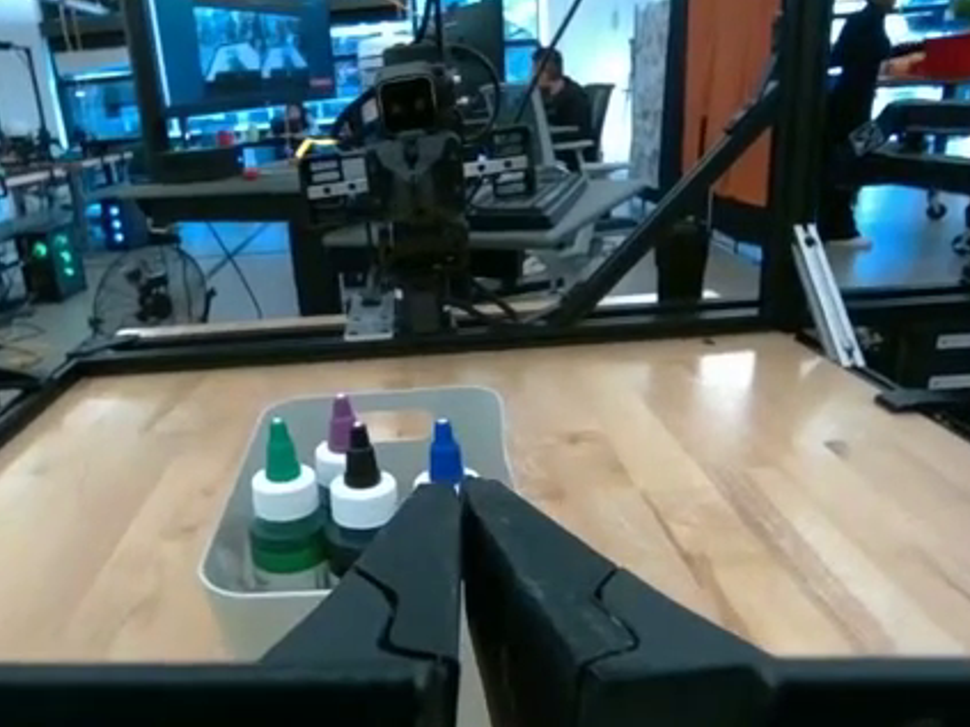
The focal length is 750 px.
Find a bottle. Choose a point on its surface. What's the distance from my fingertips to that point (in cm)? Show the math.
Where the fingertips would meet: at (450, 498), depth ≈ 11.0 cm
Bottle: at (287, 530), depth ≈ 31.0 cm
Ahead = object depth - fingertip depth = 31.0 - 11.0 = 20.0 cm
Right of the fingertips ≈ -4.9 cm
Down from the fingertips ≈ 4.8 cm
Straight-line distance = √(ahead² + right² + down²) = √(20.0² + (-4.9)² + 4.8²) = 21.1 cm
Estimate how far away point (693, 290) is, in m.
0.840
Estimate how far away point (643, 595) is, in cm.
6.9
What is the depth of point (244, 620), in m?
0.284
